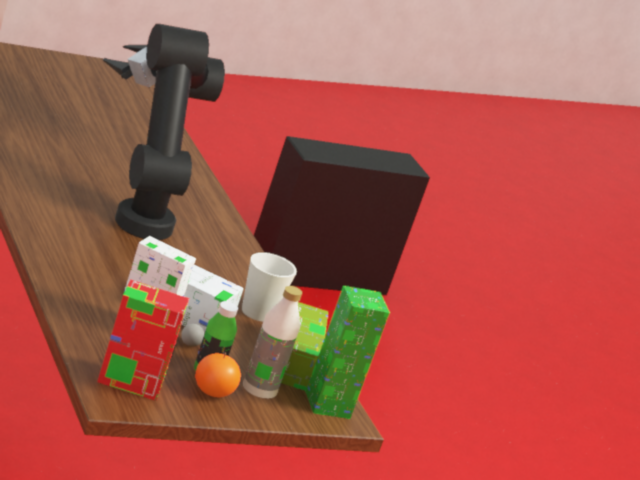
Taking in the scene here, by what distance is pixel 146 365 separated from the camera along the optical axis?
2907 millimetres

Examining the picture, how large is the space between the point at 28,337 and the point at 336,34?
2549 mm

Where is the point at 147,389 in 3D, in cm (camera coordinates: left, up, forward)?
(28.1, -24.3, 292.4)

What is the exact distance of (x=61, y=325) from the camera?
120.36 inches

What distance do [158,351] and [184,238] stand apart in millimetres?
642

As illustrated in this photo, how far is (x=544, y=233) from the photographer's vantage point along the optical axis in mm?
5945

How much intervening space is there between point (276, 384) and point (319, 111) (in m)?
3.346

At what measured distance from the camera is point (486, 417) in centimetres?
466.7

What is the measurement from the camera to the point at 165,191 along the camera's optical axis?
11.280ft

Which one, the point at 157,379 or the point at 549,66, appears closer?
the point at 157,379

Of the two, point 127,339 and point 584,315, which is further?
point 584,315

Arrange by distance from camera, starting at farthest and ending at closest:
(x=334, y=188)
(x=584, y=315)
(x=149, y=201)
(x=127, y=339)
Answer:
(x=584, y=315) → (x=334, y=188) → (x=149, y=201) → (x=127, y=339)

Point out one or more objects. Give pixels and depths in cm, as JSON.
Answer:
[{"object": "bottle", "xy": [274, 346], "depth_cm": 300.7}]

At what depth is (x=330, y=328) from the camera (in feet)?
10.001

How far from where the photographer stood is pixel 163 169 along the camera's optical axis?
3406 mm

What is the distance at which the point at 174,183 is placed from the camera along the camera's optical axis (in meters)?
3.423

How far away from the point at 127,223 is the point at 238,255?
0.755 ft

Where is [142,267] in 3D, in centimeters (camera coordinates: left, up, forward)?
(30.3, -4.7, 307.2)
